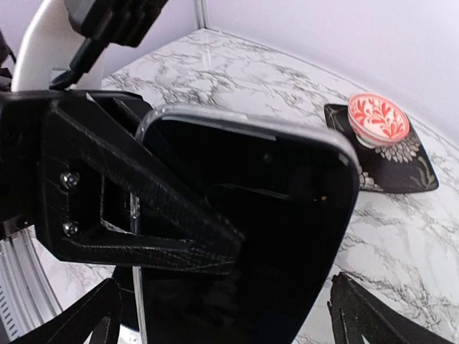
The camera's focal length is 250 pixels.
end-effector offset to the phone ... 1.6 centimetres right, 5.3 centimetres up, 0.3 centimetres forward.
fingertip-to-black flower-patterned case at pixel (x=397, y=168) distance ... 39.1 centimetres.
lateral move to align with the red-patterned bowl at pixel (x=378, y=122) ... 28.3 centimetres right.
forward distance from fingertips along the approach axis to the red-patterned bowl ... 32.2 centimetres.
